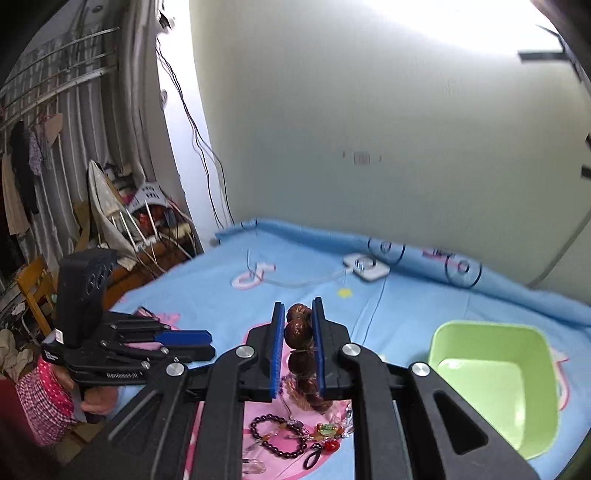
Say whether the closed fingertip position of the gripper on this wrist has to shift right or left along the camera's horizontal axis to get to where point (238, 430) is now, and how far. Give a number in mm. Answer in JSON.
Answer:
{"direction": "left", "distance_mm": 17}

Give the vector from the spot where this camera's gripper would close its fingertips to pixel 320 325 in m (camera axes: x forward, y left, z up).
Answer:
(-0.034, -0.009, 0.005)

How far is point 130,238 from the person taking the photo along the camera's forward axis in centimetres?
65.6

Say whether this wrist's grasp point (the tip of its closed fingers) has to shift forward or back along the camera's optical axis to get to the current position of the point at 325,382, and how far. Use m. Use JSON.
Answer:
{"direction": "back", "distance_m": 0.065}

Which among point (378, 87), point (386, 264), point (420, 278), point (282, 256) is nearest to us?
point (378, 87)

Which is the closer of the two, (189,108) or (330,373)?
(330,373)

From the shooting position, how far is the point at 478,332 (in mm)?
194

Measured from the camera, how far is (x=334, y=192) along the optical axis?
46.3cm

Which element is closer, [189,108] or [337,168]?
[337,168]

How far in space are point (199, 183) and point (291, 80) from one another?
487 mm

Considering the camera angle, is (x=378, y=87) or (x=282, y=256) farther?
(x=282, y=256)

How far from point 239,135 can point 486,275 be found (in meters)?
0.675

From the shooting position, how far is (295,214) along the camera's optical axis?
575 mm

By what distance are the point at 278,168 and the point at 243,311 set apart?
354 millimetres

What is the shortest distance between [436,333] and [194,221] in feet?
2.528

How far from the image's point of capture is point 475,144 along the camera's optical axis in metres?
0.229

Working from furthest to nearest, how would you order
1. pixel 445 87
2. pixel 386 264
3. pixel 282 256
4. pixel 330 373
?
pixel 282 256
pixel 386 264
pixel 445 87
pixel 330 373

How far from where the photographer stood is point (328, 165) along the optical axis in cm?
44.1

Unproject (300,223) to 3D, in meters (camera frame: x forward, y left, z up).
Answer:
(0.581, -0.007, 0.074)

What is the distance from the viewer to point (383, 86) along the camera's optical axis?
280mm

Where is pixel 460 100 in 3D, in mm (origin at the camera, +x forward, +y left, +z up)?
(210, -239, 222)

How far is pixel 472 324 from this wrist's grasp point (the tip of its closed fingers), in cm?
22.1

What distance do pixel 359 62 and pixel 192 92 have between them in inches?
23.87

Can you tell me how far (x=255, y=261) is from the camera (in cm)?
54.0

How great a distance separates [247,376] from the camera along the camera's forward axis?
0.222 feet

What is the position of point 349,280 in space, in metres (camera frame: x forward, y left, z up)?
(0.409, -0.096, -0.053)

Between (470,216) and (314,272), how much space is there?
12.28 inches
